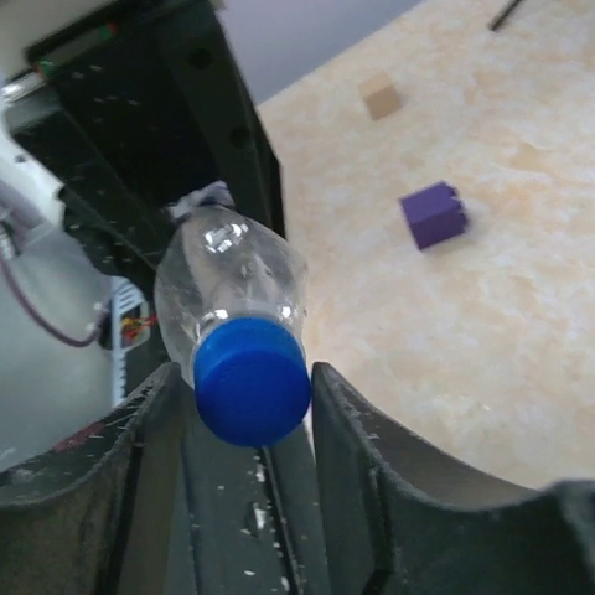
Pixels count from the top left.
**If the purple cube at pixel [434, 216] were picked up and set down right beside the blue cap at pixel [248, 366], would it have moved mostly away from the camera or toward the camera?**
toward the camera

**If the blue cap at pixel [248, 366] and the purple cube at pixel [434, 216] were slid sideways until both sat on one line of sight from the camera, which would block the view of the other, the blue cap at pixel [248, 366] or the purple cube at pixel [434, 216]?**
the blue cap

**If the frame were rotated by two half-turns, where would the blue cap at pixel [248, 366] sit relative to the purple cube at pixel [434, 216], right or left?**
left

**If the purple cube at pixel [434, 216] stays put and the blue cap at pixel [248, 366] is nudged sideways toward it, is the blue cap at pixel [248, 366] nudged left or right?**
right

